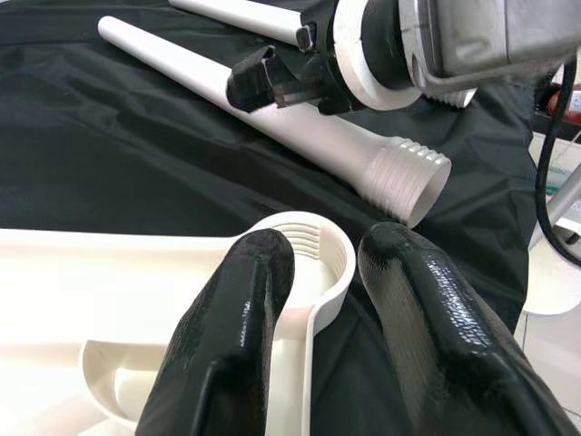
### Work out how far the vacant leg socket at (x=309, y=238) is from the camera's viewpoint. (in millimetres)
184 mm from the camera.

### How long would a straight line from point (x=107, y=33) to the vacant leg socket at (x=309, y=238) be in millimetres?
About 310 mm.

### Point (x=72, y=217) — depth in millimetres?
It's about 196 mm away.

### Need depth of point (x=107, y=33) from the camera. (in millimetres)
It's roughly 339 mm from the lens.

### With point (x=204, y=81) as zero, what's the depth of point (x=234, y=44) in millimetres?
Around 91 mm, I think.

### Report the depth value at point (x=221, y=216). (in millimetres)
Roughly 210 mm.

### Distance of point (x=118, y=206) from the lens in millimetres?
205 mm, roughly.

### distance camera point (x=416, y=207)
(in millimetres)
205 mm.

